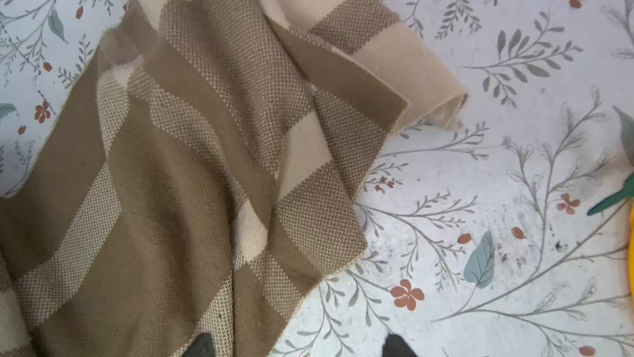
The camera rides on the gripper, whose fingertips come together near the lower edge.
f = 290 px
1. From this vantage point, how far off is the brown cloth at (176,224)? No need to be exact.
approx. 196mm
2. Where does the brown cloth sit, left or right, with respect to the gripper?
left
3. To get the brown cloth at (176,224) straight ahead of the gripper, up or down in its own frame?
down
